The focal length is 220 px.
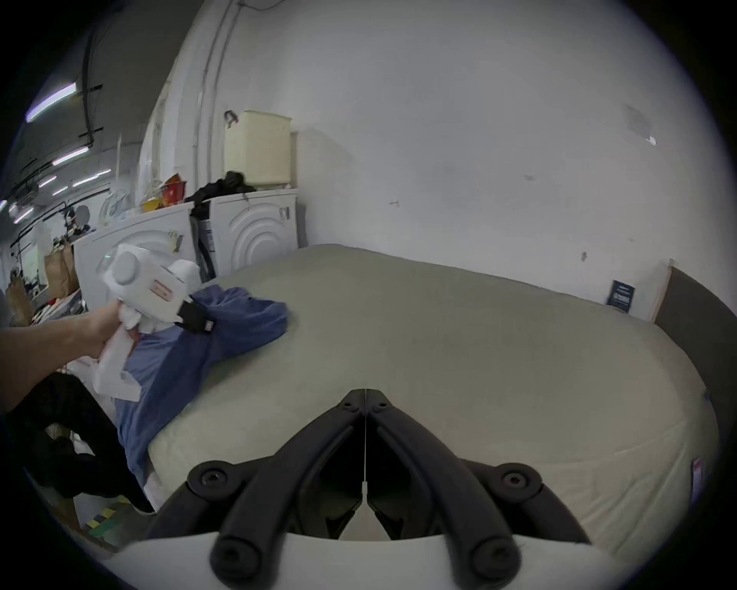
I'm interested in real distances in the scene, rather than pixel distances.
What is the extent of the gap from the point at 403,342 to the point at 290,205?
1094mm

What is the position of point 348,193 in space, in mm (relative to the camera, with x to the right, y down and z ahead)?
(-112, -578, 1143)

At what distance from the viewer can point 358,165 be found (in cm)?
105.0

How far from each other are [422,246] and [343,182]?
579 mm

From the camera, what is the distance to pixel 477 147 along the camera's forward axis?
73.7 centimetres

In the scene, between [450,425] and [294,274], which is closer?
[450,425]

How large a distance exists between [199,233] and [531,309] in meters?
1.395

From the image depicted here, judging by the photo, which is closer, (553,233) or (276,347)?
(276,347)

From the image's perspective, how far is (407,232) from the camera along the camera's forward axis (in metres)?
1.061

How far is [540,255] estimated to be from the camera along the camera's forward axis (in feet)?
2.518

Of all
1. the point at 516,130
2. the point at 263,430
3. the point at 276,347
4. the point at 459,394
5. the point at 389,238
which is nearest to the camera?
the point at 263,430

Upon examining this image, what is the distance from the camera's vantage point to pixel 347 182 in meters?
1.121

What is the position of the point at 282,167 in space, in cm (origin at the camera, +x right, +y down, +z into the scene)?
(-52.3, -77.8, 111.5)

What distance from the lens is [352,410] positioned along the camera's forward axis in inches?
3.36

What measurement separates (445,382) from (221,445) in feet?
1.181

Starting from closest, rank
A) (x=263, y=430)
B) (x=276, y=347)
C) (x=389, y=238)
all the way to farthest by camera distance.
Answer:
(x=263, y=430) < (x=276, y=347) < (x=389, y=238)

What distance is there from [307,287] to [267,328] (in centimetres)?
27.6

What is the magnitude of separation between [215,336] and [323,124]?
4.308ft

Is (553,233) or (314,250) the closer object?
(553,233)

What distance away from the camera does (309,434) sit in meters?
0.067

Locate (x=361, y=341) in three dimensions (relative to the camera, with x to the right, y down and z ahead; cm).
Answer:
(-1.5, 9.4, 43.7)

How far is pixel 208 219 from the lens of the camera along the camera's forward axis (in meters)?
0.770

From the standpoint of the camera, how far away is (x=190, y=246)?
709 mm
